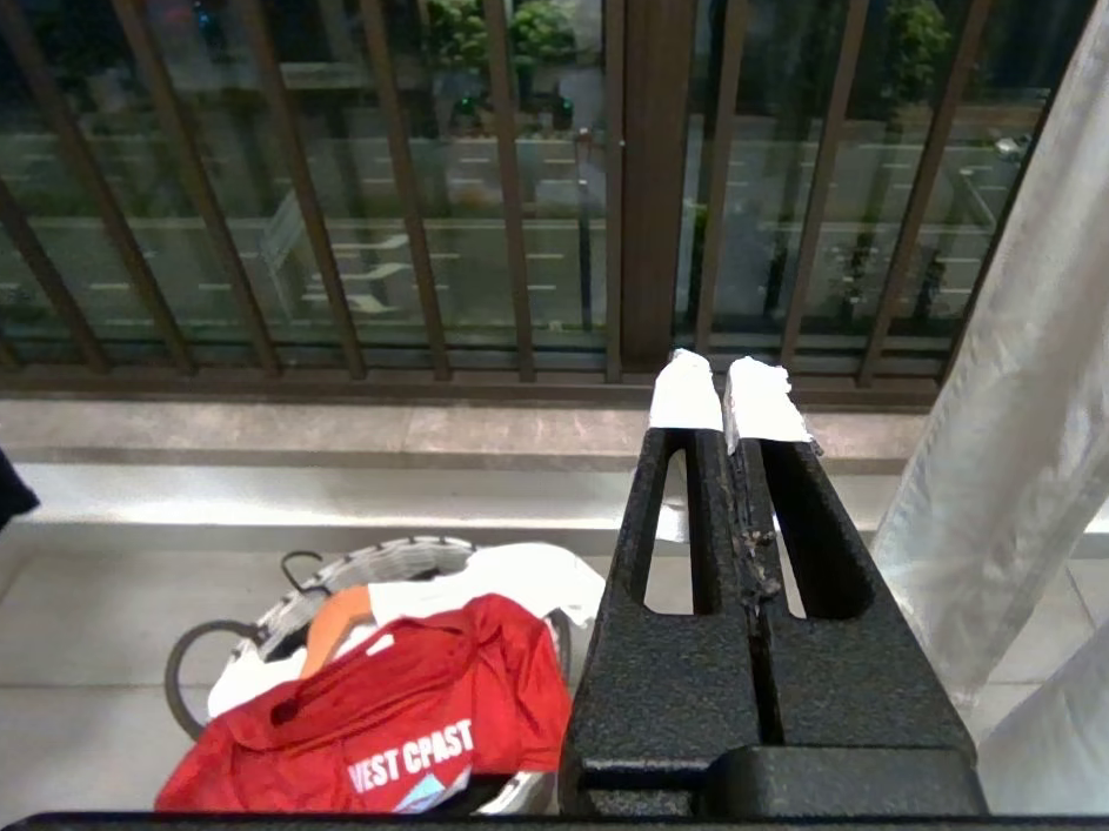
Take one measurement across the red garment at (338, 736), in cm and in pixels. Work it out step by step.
True size ≈ 39.2 cm
Opposite edges: (162, 790), (558, 669)
Size in pixels = √((558 − 162)² + (790 − 669)²) = 414 px
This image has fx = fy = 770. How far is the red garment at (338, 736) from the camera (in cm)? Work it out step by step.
Distance from the camera = focal length × true size ÷ size in pixels = 770 × 39.2 ÷ 414 = 72.9 cm
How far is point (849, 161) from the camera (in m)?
0.935
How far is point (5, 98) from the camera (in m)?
0.866
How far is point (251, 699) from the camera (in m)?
0.762
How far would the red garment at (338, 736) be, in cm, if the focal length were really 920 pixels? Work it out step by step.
Distance from the camera = focal length × true size ÷ size in pixels = 920 × 39.2 ÷ 414 = 87.1 cm
